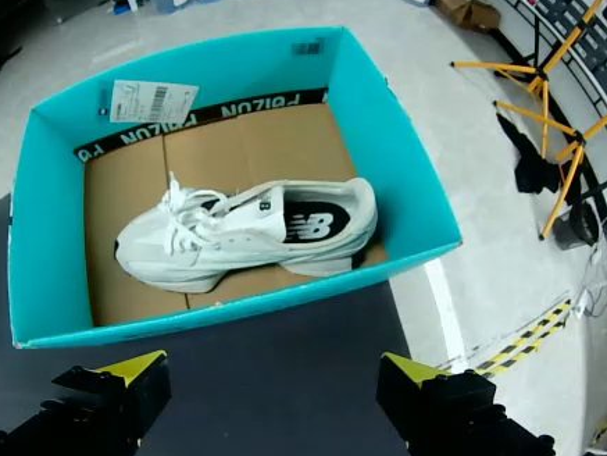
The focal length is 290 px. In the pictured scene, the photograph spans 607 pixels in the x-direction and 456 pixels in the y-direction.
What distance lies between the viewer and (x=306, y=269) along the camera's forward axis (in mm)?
331

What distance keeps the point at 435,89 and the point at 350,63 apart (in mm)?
1616

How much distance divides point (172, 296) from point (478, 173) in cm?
160.2

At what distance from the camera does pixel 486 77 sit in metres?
1.717

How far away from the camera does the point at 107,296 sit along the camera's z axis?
0.307 m

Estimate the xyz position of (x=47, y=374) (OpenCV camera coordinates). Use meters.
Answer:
(-0.366, 0.205, 0.263)

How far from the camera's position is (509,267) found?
4.078 feet

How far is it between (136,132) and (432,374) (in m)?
0.439

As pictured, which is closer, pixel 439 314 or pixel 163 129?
pixel 163 129

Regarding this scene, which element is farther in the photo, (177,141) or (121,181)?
(177,141)

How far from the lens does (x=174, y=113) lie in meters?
0.356

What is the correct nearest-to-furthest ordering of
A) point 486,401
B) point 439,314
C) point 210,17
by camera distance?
point 486,401
point 439,314
point 210,17

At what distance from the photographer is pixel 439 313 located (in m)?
1.140

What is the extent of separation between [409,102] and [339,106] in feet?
4.444

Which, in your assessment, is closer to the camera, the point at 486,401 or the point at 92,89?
the point at 486,401

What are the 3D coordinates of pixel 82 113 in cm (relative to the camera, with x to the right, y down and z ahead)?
(-27.6, -15.7, 27.9)

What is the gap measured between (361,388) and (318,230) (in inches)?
7.80

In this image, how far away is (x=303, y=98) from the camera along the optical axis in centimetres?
41.2

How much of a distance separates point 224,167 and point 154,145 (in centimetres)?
11.7

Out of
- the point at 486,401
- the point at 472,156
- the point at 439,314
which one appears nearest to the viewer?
the point at 486,401

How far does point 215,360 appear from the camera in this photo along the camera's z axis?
1.009 ft

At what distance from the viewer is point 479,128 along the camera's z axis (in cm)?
150.9

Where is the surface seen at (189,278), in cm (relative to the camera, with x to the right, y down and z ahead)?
(-12.0, 5.3, 29.2)
